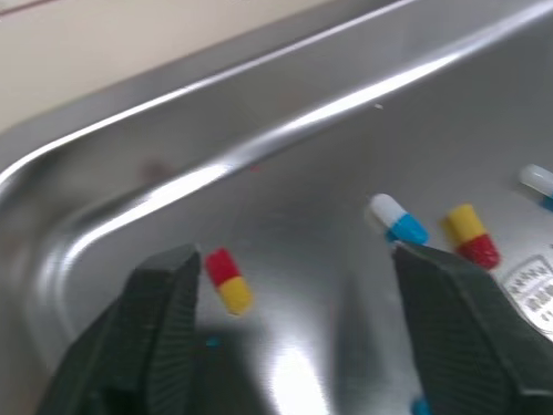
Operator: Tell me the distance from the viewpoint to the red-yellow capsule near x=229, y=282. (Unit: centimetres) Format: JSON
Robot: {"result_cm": 12.0}
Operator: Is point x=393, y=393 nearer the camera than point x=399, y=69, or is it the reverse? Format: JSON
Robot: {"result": "point x=393, y=393"}
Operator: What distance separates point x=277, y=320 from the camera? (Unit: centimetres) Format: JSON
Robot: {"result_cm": 11.9}
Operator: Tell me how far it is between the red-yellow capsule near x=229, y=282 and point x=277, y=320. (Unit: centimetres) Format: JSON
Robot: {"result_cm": 1.7}
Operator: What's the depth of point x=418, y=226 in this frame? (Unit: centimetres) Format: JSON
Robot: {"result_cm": 13.3}
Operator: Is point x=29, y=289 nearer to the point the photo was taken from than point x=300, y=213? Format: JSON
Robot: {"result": true}
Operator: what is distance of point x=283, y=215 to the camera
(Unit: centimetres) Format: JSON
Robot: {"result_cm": 13.4}
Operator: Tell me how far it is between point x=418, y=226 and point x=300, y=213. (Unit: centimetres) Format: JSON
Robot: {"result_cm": 3.6}
